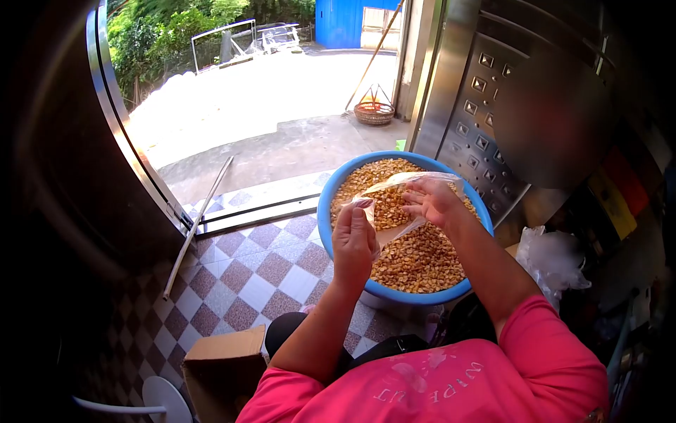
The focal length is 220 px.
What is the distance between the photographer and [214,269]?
2.896 ft

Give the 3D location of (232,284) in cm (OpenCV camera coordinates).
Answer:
(-54.0, 30.7, 85.1)

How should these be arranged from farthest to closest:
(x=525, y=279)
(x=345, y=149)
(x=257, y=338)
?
(x=345, y=149) → (x=257, y=338) → (x=525, y=279)

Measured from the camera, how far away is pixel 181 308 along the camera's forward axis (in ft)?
2.374

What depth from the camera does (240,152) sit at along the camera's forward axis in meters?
1.750

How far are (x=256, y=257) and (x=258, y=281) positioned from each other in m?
0.128

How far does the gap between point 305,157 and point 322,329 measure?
5.419 ft

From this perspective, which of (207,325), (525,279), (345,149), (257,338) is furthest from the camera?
(345,149)

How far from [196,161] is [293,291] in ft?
5.736

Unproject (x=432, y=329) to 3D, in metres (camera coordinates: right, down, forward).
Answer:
(0.345, 0.471, 0.777)

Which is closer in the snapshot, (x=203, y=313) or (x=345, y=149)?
(x=203, y=313)

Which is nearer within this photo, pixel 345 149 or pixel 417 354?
pixel 417 354

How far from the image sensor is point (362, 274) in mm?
305

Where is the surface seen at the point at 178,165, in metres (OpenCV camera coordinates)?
(-1.808, -0.541, 1.695)

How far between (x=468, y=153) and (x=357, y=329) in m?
0.829

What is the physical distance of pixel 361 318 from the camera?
82.8 centimetres

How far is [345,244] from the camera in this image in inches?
11.83

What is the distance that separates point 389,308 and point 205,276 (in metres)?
0.877

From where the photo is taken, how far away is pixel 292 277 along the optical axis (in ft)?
2.965

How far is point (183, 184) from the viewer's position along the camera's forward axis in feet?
5.023

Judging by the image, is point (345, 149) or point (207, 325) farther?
point (345, 149)

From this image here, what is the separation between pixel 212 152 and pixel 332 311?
86.24 inches

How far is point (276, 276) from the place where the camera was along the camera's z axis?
90.3 cm
